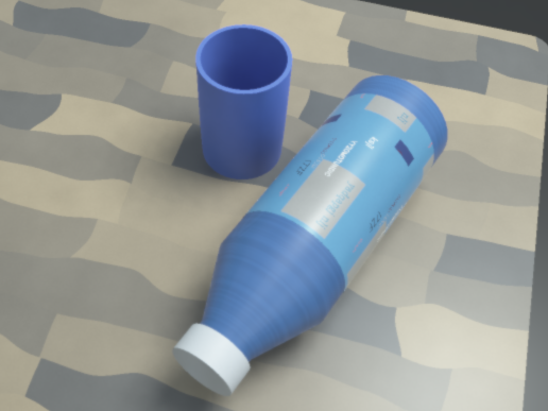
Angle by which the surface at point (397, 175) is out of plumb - 42 degrees
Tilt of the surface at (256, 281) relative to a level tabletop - 24 degrees
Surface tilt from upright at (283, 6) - 90 degrees
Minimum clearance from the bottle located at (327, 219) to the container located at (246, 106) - 1.7 centimeters
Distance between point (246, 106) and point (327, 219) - 6.9 centimeters
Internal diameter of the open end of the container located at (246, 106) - 4.1 centimeters
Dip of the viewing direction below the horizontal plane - 55 degrees
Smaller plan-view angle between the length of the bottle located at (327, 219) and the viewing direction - 29 degrees
